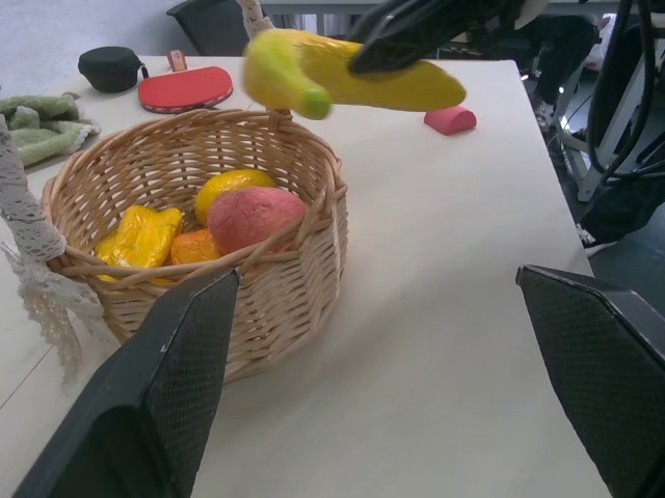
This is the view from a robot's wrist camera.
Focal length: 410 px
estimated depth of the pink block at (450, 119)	20.1 in.
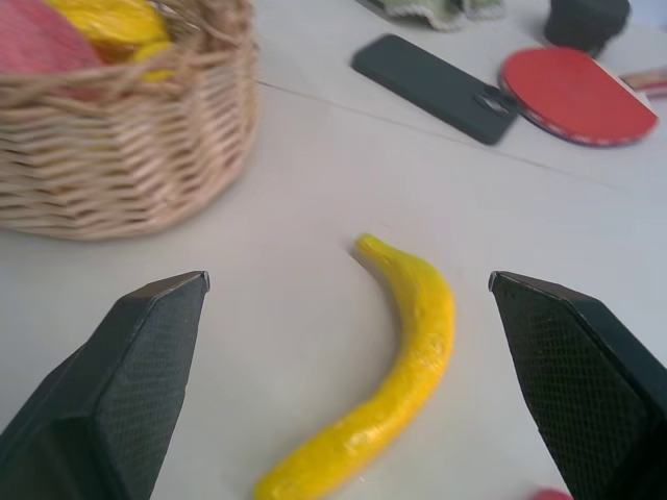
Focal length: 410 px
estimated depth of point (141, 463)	2.6 in.
